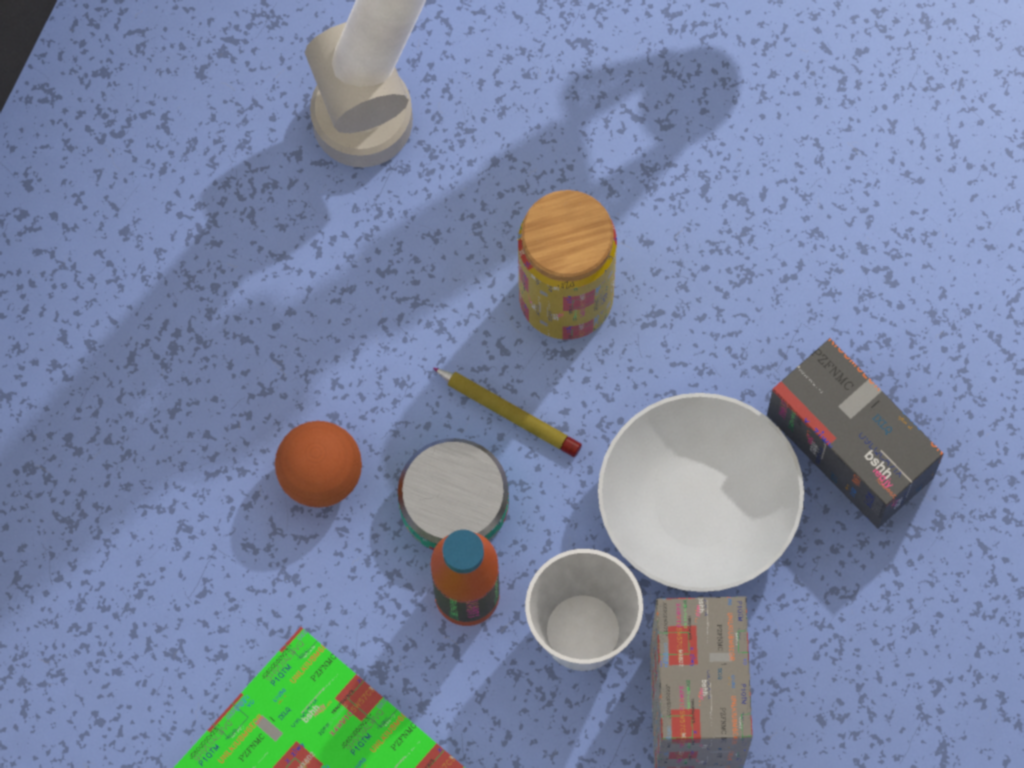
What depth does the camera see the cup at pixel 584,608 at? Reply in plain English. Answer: Approximately 267 centimeters.
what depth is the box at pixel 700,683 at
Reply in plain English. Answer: I'd say 249 centimeters.
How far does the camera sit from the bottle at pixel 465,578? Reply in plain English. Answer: Somewhere near 256 centimeters.
